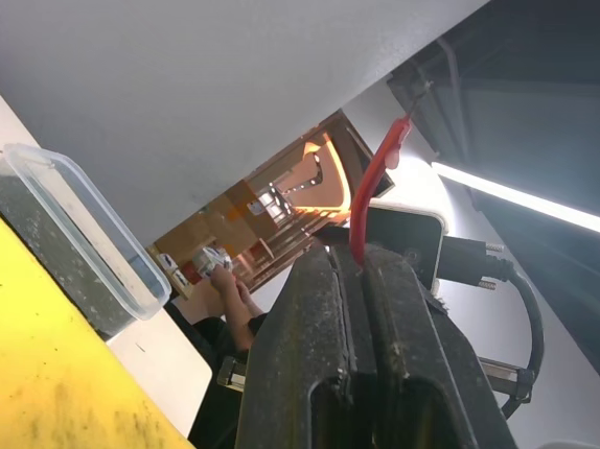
(1) Distance between the spot at pixel column 158, row 109 and the spot at pixel column 378, row 4 please
(in centimetres)
Solution: Best guess: 52.7cm.
(2) How far does the camera sit from the spot at pixel column 327, row 281 (centimetres)?
Solution: Roughly 7.0cm from the viewpoint.
(3) How far away does the spot at pixel column 201, row 101 sit from the point where this was shot (centimetres)?
Solution: The depth is 88.3cm.
(4) Estimate the distance from the camera to the spot at pixel column 228, row 28. (in centimetres)
Solution: I'd estimate 79.5cm.
(5) Camera-to-spot at pixel column 378, row 4 range (centimetres)?
Solution: That's 89.6cm.
